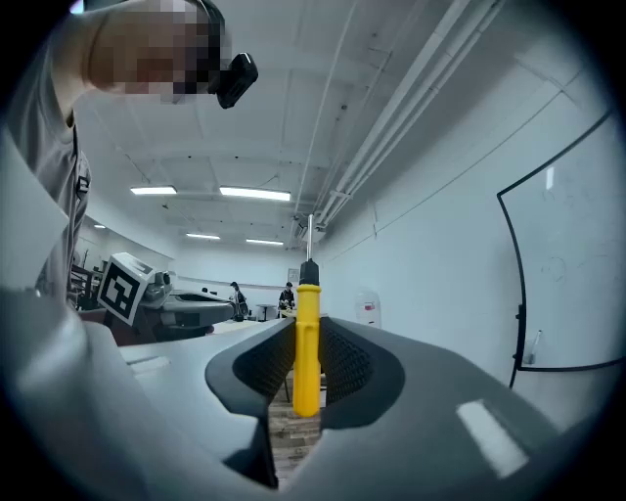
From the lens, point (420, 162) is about 1.24 m away.
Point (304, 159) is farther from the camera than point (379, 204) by 0.49 m.
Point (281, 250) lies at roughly 5.72 m from the camera.
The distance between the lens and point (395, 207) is 1.64 m.
